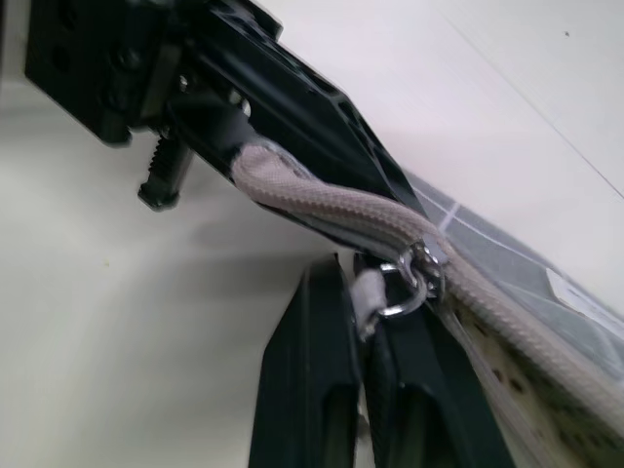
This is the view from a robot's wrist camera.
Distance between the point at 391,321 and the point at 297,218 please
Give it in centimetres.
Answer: Approx. 2.9 cm
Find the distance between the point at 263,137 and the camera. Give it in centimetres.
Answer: Approx. 9.5 cm
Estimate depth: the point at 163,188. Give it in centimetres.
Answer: Approx. 12.1 cm
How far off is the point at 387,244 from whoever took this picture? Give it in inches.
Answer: Approx. 2.9 in
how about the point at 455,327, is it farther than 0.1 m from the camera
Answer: Nope
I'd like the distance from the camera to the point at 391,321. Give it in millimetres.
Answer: Approx. 66 mm
